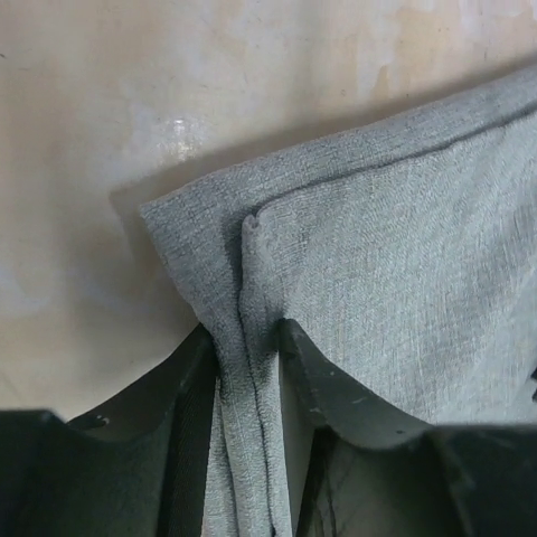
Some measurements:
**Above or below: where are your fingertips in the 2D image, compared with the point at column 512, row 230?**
In the 2D image, the fingertips are below the point at column 512, row 230.

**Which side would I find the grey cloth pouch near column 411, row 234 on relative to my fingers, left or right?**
The grey cloth pouch near column 411, row 234? right.

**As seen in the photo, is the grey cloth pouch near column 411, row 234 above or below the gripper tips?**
In the photo, the grey cloth pouch near column 411, row 234 is above the gripper tips.

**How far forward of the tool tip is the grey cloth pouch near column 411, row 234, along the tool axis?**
4.1 centimeters in the pointing direction.

